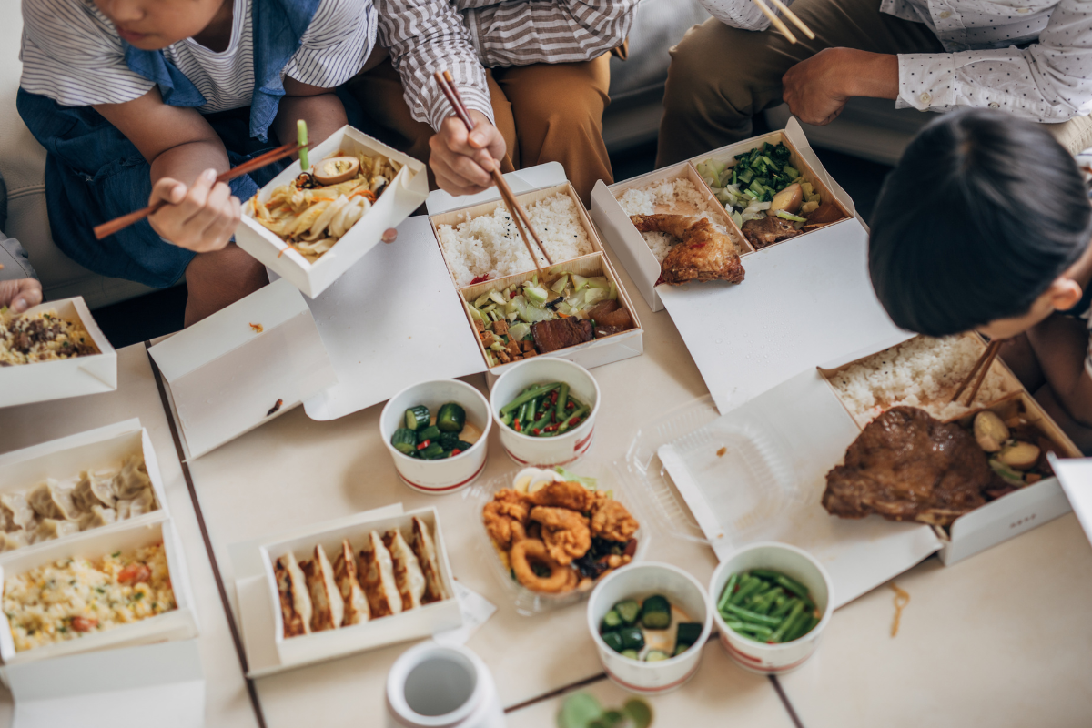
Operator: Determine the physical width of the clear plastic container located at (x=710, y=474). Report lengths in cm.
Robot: 13.7 centimetres wide.
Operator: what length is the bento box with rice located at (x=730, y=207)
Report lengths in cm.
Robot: 20.8 centimetres end to end.
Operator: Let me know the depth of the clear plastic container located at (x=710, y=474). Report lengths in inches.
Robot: The camera is 26.8 inches from the clear plastic container located at (x=710, y=474).
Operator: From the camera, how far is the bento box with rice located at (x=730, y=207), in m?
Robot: 0.876 metres from the camera.
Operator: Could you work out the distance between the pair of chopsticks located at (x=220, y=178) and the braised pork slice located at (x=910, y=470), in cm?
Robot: Estimated: 53.9 centimetres.
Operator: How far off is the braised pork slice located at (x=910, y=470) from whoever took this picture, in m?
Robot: Its depth is about 0.637 metres.
